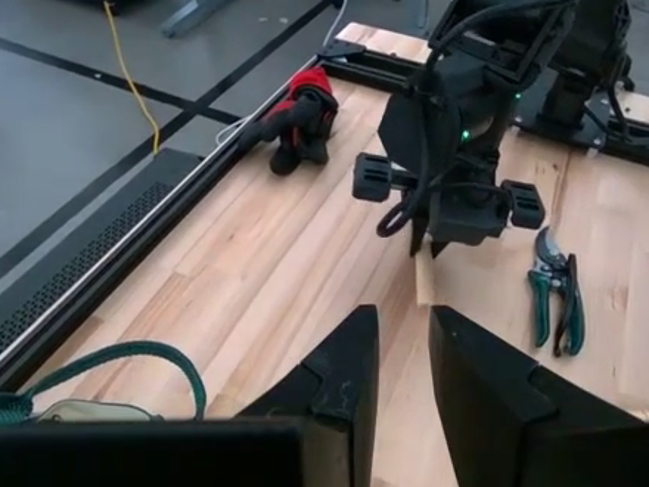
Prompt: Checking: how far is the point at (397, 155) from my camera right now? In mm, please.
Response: about 347 millimetres

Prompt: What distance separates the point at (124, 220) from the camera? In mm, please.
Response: about 782 millimetres

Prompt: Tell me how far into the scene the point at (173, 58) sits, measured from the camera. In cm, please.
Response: about 248.3 centimetres

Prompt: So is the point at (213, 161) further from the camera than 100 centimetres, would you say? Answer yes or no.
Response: no

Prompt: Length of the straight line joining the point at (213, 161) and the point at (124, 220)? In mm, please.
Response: about 264 millimetres

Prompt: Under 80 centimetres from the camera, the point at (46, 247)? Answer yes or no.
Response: no

